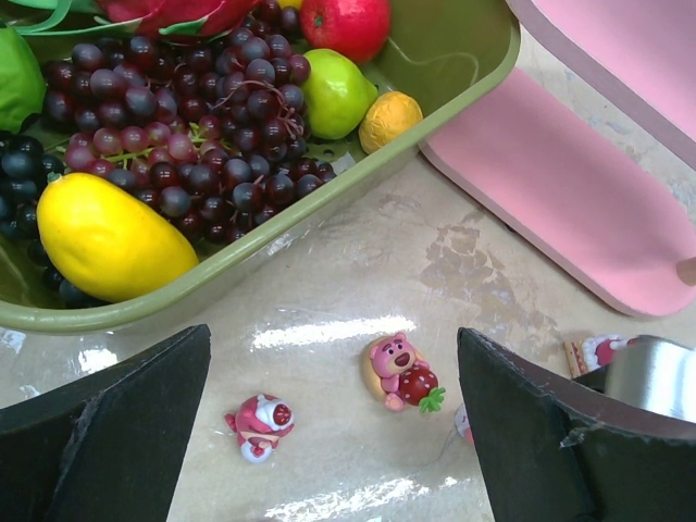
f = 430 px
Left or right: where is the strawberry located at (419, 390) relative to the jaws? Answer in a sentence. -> Relative to the end effector, the strawberry located at (419, 390) falls on the right.
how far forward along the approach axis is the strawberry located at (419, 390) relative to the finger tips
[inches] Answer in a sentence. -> Moving straight along its axis, the tool tip reaches the level of the strawberry located at (419, 390) after 2.4 in.
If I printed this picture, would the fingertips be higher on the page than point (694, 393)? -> Yes.
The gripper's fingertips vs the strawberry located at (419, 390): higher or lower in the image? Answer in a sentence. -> The gripper's fingertips are higher in the image.
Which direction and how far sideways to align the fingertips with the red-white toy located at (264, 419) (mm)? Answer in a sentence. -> The horizontal offset in the image from the tool tip to the red-white toy located at (264, 419) is 51 mm left.
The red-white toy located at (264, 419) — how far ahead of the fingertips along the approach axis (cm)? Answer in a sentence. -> The axial distance from the jaws to the red-white toy located at (264, 419) is 2.9 cm.
